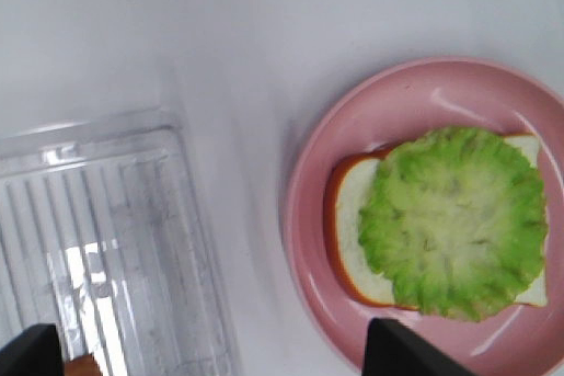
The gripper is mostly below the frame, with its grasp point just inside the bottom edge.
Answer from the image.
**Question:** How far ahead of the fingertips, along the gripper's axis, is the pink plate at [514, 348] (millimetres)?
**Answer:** In the pointing direction, the distance still to close between the jaws and the pink plate at [514, 348] is 191 mm.

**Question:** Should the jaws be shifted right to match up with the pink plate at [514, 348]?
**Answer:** yes

